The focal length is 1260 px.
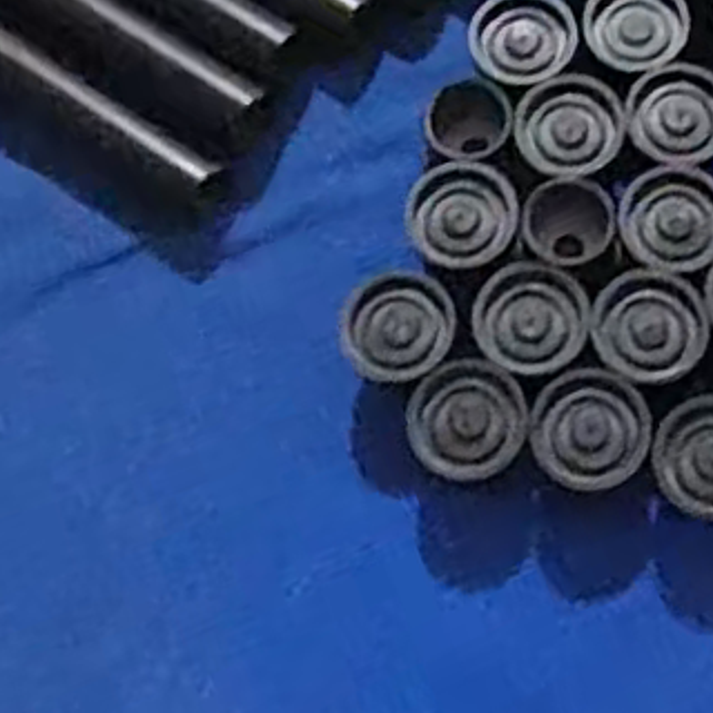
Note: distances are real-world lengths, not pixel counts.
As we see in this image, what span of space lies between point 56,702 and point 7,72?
0.208 m

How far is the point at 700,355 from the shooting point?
36.8 centimetres

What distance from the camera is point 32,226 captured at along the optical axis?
1.467ft

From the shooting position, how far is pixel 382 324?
388 millimetres

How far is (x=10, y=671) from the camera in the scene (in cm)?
41.2

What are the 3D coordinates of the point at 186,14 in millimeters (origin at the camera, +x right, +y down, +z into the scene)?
(-59, -120, 441)

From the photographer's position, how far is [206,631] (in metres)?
0.406

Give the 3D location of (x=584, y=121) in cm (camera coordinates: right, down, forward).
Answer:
(7.3, -7.5, 39.3)

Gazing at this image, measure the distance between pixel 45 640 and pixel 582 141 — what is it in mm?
226

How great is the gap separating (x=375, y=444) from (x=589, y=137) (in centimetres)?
11.9

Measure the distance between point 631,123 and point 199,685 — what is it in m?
0.217

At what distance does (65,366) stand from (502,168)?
159 mm

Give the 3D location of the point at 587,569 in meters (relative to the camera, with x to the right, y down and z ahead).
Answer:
(0.071, 0.065, 0.388)

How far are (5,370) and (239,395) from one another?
0.080 metres

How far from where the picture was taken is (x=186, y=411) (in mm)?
423

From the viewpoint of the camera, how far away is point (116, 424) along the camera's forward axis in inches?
16.82

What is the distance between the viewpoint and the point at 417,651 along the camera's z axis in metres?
0.394

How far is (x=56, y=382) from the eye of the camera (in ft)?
1.430
